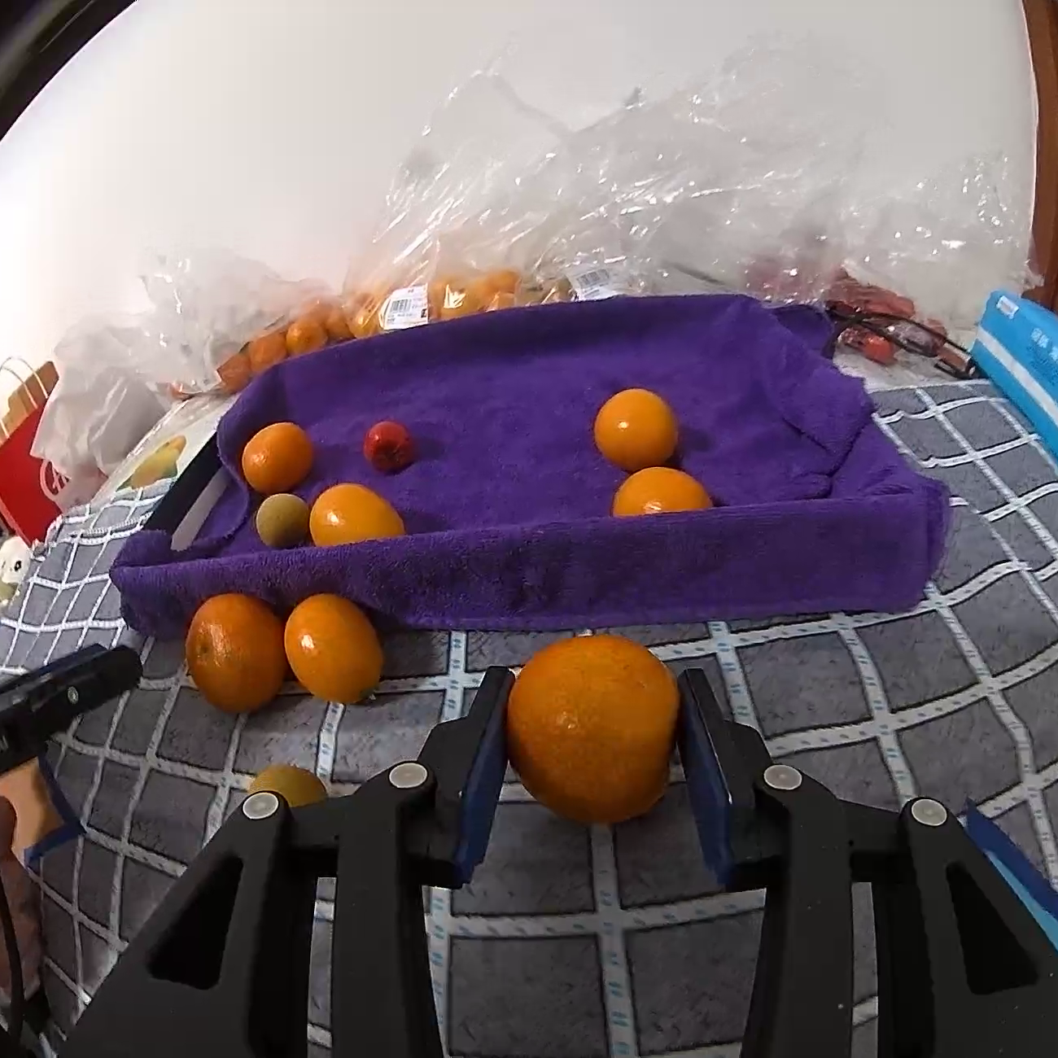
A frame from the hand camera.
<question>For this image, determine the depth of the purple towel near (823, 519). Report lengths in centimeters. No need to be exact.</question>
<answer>Somewhere near 14 centimeters.</answer>
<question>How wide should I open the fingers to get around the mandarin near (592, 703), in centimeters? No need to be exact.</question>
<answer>4 centimeters wide.</answer>
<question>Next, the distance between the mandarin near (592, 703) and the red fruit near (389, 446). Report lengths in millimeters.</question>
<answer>They're about 170 millimeters apart.</answer>
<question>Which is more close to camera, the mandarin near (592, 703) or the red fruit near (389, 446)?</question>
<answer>The mandarin is closer to the camera.</answer>
